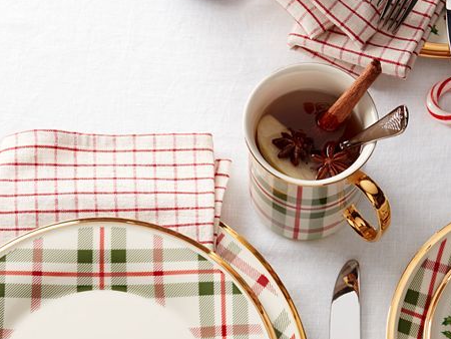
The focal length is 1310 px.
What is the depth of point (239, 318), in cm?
89.8
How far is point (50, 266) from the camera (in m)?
0.91
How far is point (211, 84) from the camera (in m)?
0.97
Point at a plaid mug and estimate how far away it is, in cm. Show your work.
Position in the image: (314, 195)
Opposite edges: (284, 68), (330, 233)
Size in the image = sqrt((330 - 284)^2 + (233 - 68)^2) = 171 px
Actual size: about 11.4 cm
Depth = focal length * actual size / size in the image = 1310 * 11.4 / 171 = 87.3 cm
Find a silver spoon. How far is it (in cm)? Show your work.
Position in the image: (380, 128)
Opposite edges: (341, 148), (409, 113)
Size in the image = sqrt((409 - 341)^2 + (148 - 113)^2) = 76 px
Actual size: about 4.8 cm
Depth = focal length * actual size / size in the image = 1310 * 4.8 / 76 = 82.7 cm
